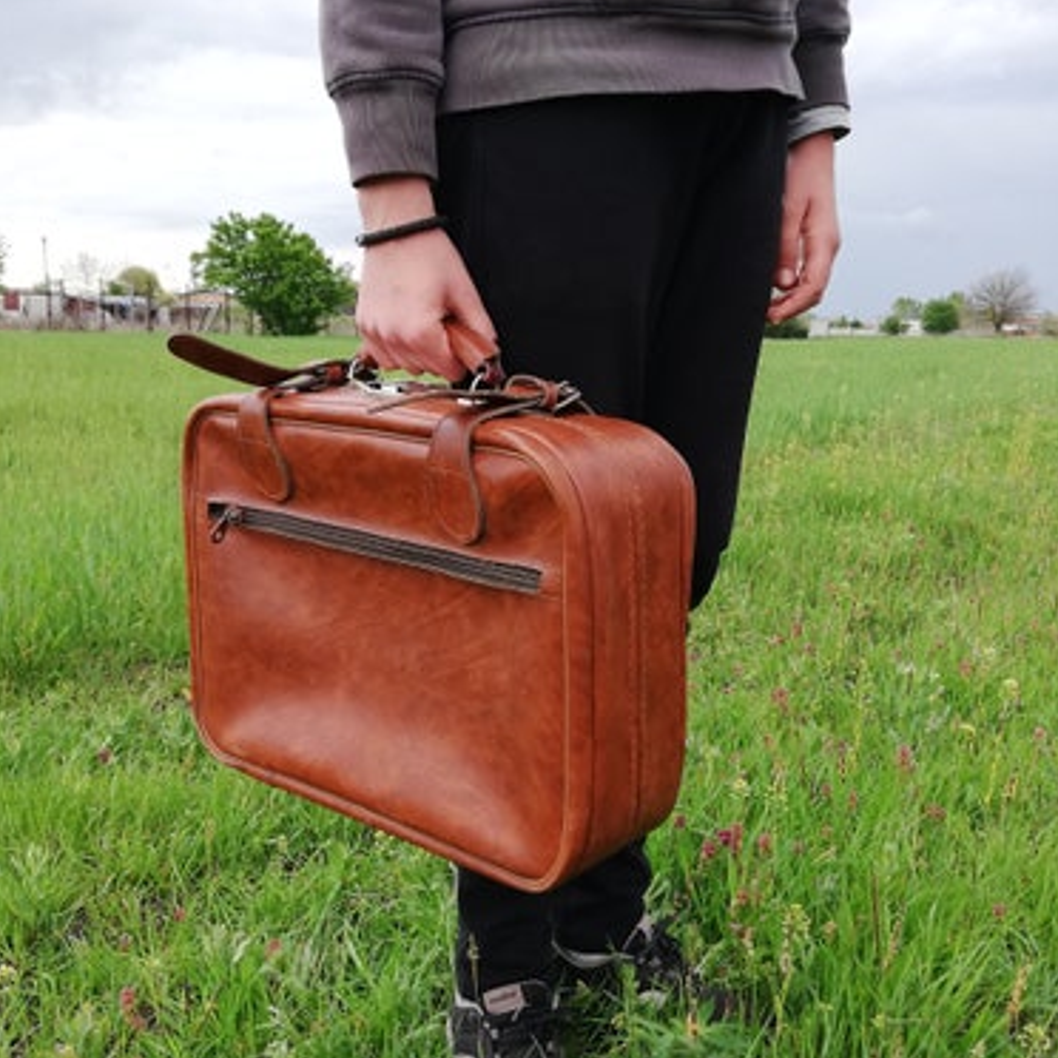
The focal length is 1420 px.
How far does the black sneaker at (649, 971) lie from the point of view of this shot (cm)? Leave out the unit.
139.6
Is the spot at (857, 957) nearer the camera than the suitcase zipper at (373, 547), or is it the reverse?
suitcase zipper at (373, 547)
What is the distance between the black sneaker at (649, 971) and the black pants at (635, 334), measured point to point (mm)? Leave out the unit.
631
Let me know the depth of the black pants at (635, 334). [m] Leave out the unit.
1.158
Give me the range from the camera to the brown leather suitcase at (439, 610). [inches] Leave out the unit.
42.0
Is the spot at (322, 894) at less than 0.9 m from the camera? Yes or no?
no
